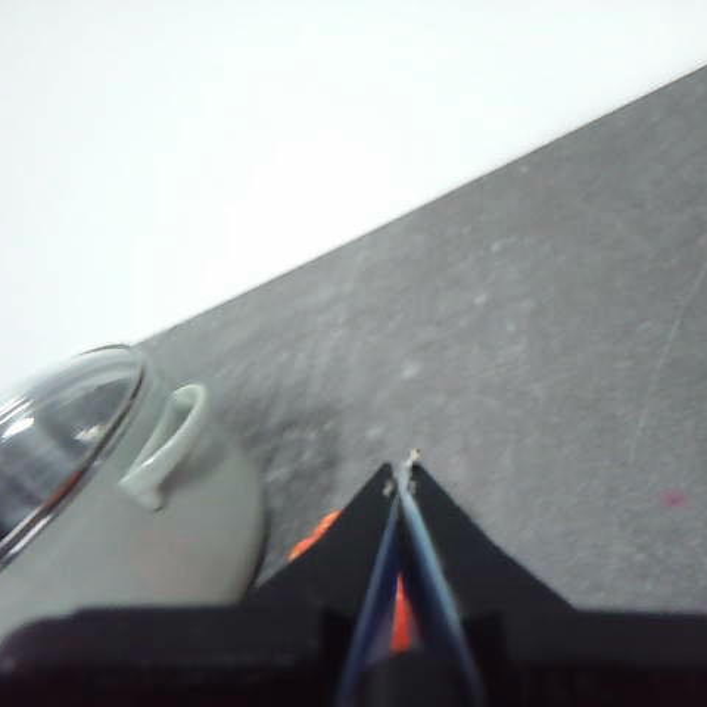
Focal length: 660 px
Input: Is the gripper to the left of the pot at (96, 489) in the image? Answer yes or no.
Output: no
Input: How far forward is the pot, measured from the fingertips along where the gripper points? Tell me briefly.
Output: About 16.1 cm, forward only.
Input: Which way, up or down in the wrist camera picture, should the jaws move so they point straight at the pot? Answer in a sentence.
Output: The gripper should go down.
